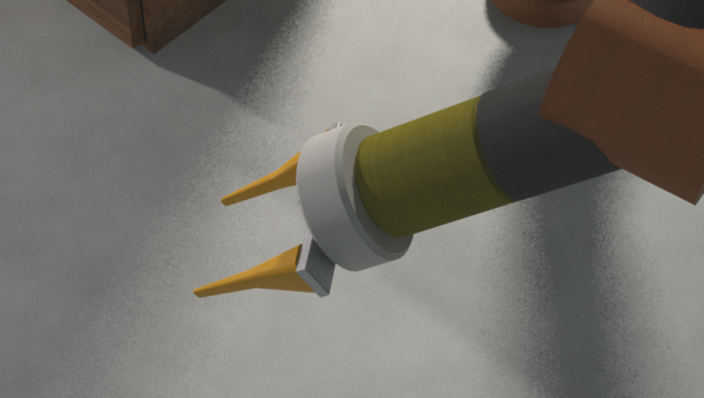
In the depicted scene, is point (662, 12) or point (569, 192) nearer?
point (662, 12)

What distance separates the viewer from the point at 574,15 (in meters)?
0.961

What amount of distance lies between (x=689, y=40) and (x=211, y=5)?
0.527 meters

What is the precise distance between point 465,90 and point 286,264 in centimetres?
38.9

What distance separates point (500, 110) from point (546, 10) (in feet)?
1.433

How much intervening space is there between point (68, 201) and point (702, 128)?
19.46 inches

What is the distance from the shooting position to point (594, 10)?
50.5 cm

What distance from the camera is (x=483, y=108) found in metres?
0.541

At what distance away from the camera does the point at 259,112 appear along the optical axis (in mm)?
907

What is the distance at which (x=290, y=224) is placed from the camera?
33.51 inches

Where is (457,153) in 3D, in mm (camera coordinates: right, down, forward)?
(46, -20, 542)

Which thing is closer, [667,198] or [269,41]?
[667,198]

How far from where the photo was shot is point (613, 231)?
33.88 inches

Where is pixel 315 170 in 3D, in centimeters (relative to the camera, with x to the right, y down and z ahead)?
(-1.6, -1.3, 57.0)

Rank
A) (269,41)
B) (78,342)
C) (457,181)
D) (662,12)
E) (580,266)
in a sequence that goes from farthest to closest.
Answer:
(269,41) → (580,266) → (78,342) → (457,181) → (662,12)

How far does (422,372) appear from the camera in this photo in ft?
2.591

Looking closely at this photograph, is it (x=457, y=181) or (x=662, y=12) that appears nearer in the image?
(x=662, y=12)

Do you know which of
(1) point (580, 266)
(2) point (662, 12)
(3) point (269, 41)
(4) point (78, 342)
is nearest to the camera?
(2) point (662, 12)

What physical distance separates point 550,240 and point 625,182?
78 millimetres

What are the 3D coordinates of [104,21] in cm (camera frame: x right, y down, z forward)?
(-18.4, -13.2, 93.1)

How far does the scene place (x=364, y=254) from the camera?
574 millimetres

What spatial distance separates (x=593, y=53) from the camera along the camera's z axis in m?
0.499

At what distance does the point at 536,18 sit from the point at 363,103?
155mm
